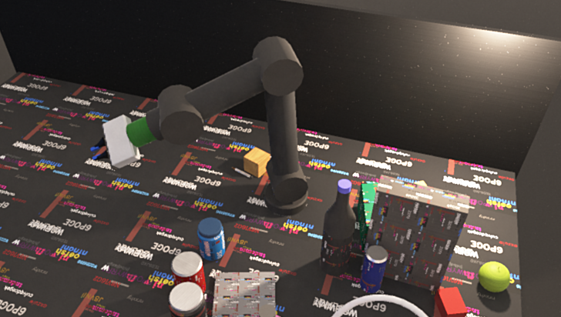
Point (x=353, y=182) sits 1.6 m from the camera.
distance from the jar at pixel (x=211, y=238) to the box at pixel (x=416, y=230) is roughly 0.5 m
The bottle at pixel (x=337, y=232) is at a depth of 1.2 m.
